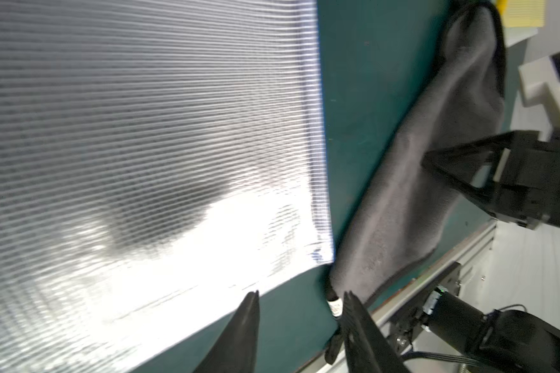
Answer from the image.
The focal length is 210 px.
How far are you from the grey cloth at pixel x=393, y=234? Measure from the fingertips. Give it in cm. Use a full sentence. The straight-line distance between the gripper tips and the grey cloth at pixel x=393, y=234 is 16.7 centimetres.
